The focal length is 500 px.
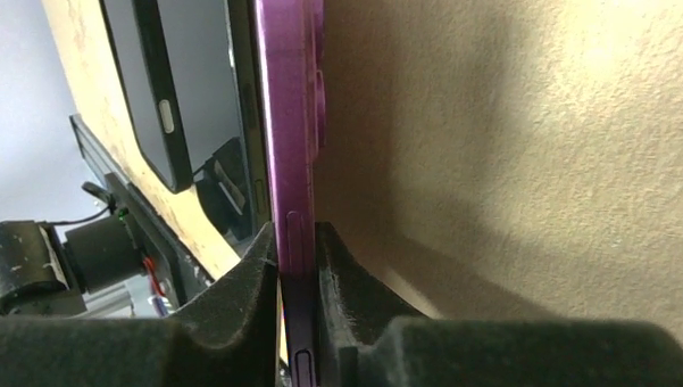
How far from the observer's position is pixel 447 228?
123 millimetres

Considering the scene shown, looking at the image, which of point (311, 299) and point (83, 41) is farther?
point (83, 41)

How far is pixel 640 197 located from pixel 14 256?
0.433 metres

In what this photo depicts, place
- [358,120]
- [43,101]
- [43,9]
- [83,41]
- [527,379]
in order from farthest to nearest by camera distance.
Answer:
[43,101] > [43,9] > [83,41] > [358,120] > [527,379]

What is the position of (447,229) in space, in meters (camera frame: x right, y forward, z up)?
(0.026, 0.124, -0.009)

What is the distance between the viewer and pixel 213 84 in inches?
7.36

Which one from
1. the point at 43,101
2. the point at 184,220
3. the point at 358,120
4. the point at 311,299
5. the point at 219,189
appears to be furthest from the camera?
the point at 43,101

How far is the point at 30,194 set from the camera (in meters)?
0.647

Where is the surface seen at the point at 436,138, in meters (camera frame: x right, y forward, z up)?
(0.022, 0.115, 0.013)

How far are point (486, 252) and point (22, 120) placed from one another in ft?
2.200

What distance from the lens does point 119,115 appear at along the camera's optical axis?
40.0cm

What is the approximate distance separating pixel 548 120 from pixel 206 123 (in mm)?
155

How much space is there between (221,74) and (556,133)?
0.123 meters

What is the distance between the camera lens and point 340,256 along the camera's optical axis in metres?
0.112

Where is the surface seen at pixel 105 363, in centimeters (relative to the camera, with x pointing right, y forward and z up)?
(-1.6, 3.2, -1.1)

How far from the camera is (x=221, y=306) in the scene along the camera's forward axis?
0.272 ft

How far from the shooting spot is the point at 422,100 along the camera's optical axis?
0.374 ft

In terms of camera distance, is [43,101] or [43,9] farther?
[43,101]

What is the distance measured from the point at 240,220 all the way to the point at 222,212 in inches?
0.92

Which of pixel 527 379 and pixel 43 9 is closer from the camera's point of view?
pixel 527 379

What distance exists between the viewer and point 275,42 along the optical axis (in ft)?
0.260

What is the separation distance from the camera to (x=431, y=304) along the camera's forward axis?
0.140 m

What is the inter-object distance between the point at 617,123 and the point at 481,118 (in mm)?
27
